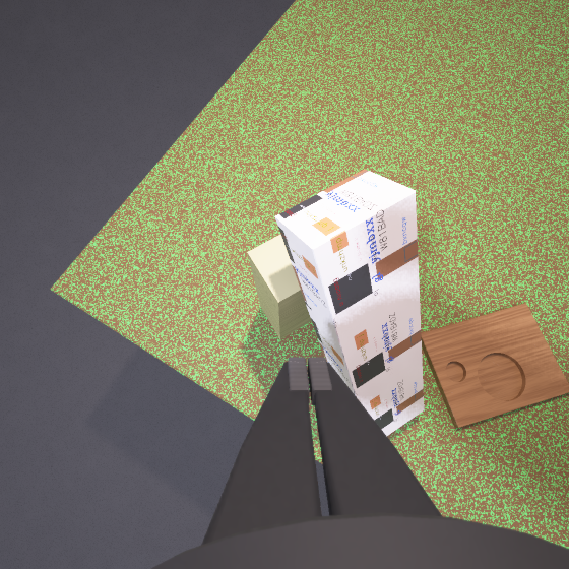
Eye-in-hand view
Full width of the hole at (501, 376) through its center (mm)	46
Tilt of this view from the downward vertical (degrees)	19
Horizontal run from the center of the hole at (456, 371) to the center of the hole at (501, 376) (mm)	44
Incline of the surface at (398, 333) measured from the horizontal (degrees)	57
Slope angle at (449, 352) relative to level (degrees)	0
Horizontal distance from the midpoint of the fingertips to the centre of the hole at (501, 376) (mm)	205
